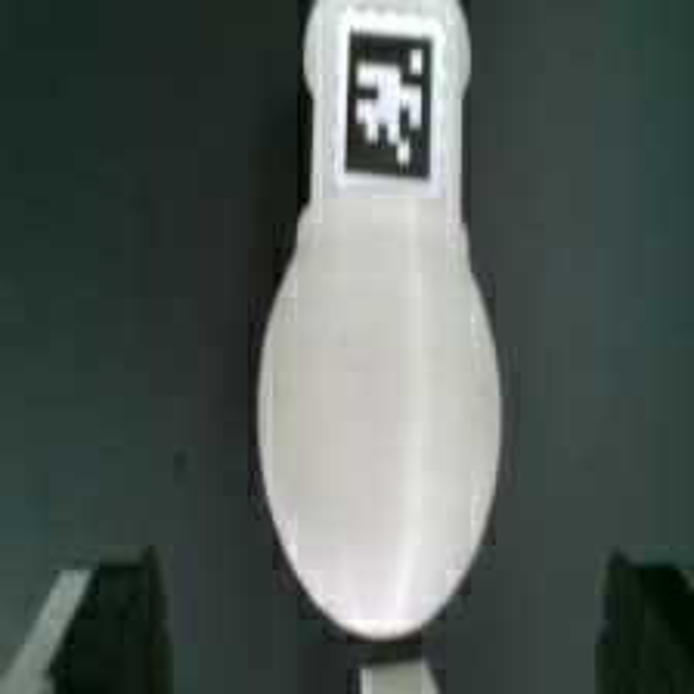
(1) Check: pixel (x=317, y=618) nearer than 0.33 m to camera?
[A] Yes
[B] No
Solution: A
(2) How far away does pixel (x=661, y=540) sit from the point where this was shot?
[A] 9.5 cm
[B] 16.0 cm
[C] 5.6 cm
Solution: B
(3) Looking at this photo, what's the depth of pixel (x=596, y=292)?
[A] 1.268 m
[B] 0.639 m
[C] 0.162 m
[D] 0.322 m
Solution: C
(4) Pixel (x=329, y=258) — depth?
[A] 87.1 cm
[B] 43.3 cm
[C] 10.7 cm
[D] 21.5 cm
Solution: C
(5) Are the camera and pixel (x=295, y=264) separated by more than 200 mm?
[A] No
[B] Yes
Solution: A
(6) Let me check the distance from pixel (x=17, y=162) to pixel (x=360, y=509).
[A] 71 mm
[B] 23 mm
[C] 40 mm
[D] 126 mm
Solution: D
